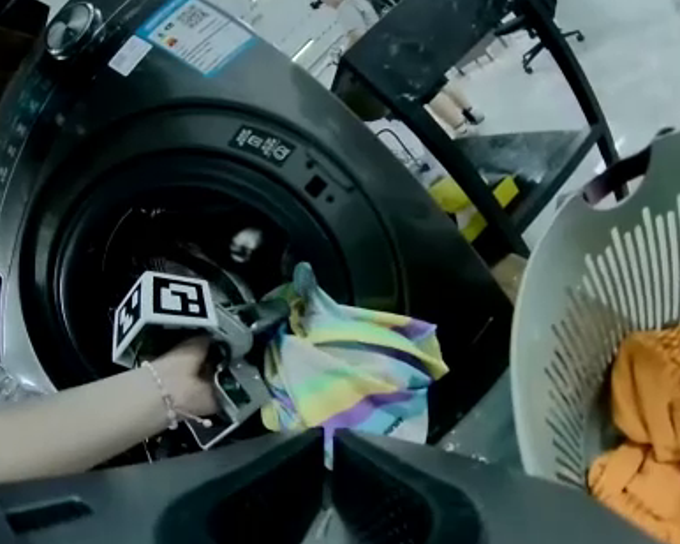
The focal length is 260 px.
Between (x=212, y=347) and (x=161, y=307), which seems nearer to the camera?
(x=161, y=307)

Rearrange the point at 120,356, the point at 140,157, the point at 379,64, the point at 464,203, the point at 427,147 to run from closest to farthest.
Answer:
the point at 120,356
the point at 140,157
the point at 379,64
the point at 427,147
the point at 464,203

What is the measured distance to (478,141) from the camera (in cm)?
95.5

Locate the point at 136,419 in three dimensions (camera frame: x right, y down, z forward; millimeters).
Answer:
(-158, 112, 156)

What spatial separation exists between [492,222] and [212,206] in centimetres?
68.5

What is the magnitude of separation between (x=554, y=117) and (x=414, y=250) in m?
1.871

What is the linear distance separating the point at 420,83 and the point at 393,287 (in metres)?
0.370

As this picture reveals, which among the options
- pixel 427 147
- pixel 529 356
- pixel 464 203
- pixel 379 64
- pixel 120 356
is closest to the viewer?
pixel 529 356

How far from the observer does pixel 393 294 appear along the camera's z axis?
0.315 m

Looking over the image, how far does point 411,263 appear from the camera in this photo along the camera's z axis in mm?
307

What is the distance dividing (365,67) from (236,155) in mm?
310

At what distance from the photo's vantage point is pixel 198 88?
0.201 m

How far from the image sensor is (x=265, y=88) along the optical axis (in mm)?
220

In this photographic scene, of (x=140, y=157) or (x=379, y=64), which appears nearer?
(x=140, y=157)

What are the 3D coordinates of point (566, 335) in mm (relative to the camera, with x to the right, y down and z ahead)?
(205, 53, 195)

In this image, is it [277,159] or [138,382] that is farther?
[277,159]

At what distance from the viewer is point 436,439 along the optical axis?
42.1 centimetres

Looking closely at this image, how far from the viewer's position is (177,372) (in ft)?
0.631

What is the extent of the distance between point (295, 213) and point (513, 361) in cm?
23.0

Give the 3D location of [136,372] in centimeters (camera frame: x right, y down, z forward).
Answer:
(-16.8, 8.0, 17.7)

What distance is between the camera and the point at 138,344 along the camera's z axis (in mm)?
193

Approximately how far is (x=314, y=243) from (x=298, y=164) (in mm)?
83

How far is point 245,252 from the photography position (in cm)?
72.0
